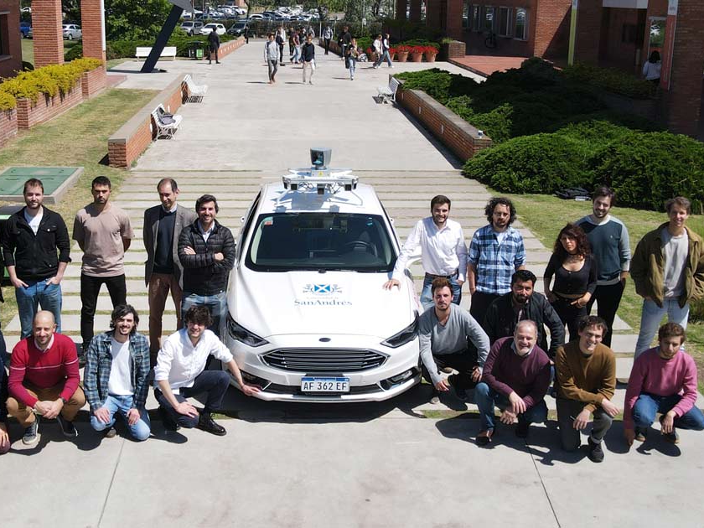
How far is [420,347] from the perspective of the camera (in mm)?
8272

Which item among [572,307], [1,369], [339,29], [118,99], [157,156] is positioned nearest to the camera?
[1,369]

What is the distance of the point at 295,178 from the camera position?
9617 mm

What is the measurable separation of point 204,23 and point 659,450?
2847 inches

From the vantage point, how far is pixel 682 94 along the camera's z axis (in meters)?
22.6

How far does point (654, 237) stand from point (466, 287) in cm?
374

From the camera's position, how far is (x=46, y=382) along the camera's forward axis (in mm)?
7317

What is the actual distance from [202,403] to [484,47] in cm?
4705

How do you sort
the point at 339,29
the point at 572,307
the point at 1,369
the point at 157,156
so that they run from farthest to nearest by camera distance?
the point at 339,29, the point at 157,156, the point at 572,307, the point at 1,369

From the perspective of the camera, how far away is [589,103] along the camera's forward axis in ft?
74.1

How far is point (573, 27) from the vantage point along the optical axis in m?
35.2

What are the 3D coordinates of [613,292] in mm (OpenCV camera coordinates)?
(2337, 259, 8811)

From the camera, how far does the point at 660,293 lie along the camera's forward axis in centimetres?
850

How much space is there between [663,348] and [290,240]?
11.4ft

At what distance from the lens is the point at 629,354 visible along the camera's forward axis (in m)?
9.80

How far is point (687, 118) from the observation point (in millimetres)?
22857

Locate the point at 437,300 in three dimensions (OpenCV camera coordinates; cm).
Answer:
(71, 30, 815)

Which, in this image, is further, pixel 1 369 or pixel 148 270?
pixel 148 270

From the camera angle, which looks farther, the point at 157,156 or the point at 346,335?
the point at 157,156

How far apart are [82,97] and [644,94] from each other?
1544cm

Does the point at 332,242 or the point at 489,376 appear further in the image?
the point at 332,242

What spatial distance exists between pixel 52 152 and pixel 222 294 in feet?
39.0

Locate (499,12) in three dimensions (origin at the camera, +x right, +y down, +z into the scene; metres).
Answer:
(7.96, -13.54, 52.70)
